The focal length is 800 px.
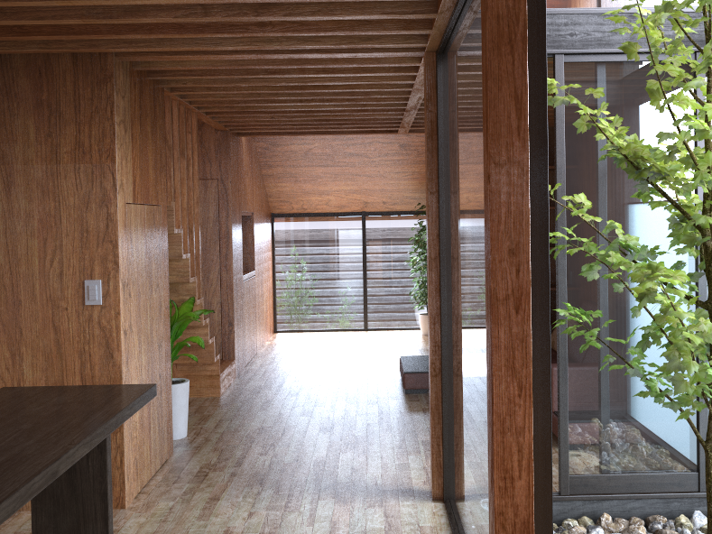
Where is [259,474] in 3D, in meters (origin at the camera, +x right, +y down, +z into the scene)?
(-0.55, 1.19, 4.66)

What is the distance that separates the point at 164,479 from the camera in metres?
4.61

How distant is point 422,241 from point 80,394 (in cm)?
657

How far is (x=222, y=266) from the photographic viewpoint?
744cm

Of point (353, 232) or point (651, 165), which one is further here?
point (353, 232)

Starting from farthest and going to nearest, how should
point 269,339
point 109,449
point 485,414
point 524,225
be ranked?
1. point 269,339
2. point 109,449
3. point 485,414
4. point 524,225

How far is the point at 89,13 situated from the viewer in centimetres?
330

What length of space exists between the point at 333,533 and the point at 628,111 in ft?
8.33

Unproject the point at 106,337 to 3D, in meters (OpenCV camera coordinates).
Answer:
(-1.26, 0.36, 4.11)

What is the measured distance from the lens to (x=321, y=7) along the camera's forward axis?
3.28m

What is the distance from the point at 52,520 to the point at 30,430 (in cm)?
87

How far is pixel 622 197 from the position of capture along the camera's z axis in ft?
13.3

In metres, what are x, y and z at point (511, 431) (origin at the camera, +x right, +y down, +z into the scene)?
(0.39, 0.41, 2.01)

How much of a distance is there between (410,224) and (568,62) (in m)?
6.42

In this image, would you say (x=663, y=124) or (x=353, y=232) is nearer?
(x=663, y=124)

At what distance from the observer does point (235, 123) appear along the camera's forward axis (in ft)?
22.5

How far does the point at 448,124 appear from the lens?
3.71 m

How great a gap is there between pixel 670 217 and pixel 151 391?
241 centimetres

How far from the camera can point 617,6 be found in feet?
13.1

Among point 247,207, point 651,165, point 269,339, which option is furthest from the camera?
point 269,339

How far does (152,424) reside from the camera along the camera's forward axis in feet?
15.2

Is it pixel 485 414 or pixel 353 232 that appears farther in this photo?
pixel 353 232

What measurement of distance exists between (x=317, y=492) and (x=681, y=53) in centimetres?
281
